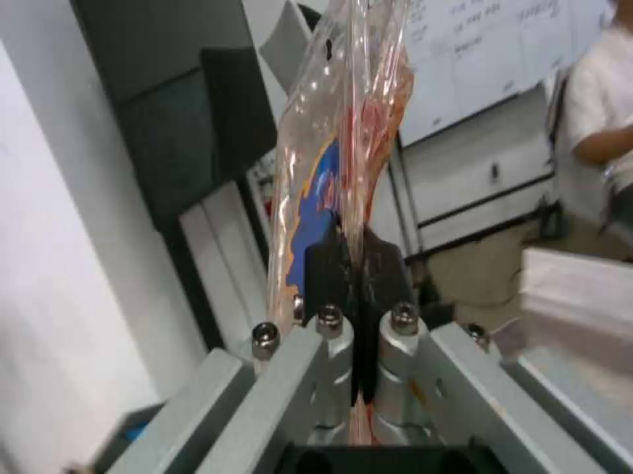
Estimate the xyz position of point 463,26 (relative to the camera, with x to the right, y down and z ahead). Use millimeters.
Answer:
(1040, -1125, 2294)

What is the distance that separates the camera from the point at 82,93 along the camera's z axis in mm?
733

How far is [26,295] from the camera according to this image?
2.469 feet

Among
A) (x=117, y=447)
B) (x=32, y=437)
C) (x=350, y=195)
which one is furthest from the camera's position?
(x=32, y=437)

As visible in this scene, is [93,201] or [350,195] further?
[93,201]

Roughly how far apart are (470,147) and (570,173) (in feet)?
3.627

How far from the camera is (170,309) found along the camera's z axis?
2.886ft

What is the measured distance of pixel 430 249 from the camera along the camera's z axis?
2.862m

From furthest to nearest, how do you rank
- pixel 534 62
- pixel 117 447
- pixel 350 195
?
pixel 534 62
pixel 117 447
pixel 350 195

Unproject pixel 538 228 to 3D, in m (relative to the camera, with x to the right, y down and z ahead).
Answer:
(1.754, -0.039, 2.547)

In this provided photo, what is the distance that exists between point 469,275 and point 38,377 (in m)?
2.446

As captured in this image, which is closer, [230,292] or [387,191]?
[230,292]

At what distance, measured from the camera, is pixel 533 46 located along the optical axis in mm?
2277

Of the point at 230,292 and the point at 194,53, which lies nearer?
the point at 194,53

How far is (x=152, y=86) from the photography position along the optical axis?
2.396 ft

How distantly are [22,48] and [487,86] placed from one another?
256.0cm

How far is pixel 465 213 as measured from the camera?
2745mm

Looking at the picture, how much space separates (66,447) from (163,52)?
836 mm

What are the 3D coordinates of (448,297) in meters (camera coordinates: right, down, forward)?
(0.936, 0.334, 2.309)

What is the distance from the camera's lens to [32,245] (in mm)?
712

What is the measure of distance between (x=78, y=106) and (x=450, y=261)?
2.574m

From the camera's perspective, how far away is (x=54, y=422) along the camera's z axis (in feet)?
2.804

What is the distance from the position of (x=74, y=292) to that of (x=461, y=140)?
264.3 centimetres
